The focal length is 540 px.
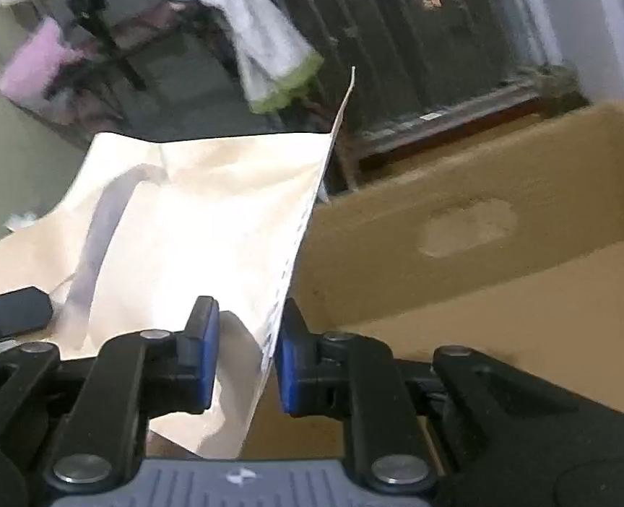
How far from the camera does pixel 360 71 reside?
2.26m

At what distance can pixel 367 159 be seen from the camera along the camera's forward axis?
7.898ft

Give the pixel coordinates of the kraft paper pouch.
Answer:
[188, 232]

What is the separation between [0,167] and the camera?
1.29 m

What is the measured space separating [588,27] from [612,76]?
0.20 m

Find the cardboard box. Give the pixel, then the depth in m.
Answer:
(593, 289), 0.353 m

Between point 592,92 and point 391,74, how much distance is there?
0.89 meters

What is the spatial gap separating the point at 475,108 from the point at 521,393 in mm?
2356

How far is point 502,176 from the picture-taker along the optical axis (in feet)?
1.20

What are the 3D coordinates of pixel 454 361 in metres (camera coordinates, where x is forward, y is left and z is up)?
(0.089, -0.025, -0.019)

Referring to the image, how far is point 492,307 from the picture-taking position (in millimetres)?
397

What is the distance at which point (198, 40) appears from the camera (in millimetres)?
1315

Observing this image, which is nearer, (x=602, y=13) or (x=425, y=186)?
(x=425, y=186)

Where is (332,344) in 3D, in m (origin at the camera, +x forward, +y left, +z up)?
(0.102, -0.004, -0.017)

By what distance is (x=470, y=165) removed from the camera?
36.8cm

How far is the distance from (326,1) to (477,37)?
2.247ft

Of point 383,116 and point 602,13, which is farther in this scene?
point 383,116

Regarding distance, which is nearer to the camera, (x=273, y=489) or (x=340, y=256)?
(x=273, y=489)

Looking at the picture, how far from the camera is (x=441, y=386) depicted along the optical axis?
8.7 centimetres
